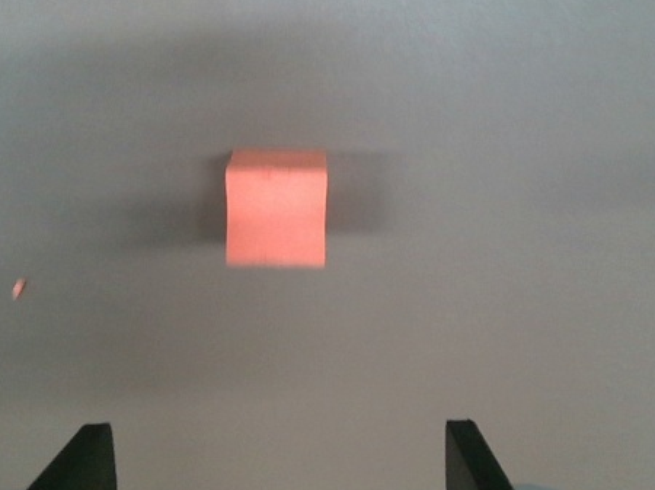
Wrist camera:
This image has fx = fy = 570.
**Distance of the tiny orange crumb near (21, 290) from the lens? Answer in cm. No need to be exact.**
42 centimeters.

**Tell me the distance from the viewpoint to the orange block near (277, 210). Answer in cm. No need to be exact.**
34 centimeters.

**Tell me which of point (63, 367) and point (156, 141) sits nearer to the lens.**
Point (156, 141).

**How far is the tiny orange crumb near (21, 290) located from the orange block near (277, 210)? Answer in cm. No need to be exact.**
23 centimeters.

**Length of the straight line joining point (133, 457) and point (245, 298)? Answer in cm. No need to be exact.**
19 centimeters.

**Tell me the distance between point (156, 141) and point (626, 330). Answer in cm. No need to be exact.**
38 centimeters.

**Point (224, 316) is how far from the camera? Answer in cm. No need to be exact.**
43 centimeters.

**Compared with point (492, 159), is point (133, 457) closer to the camera?**
Nope.

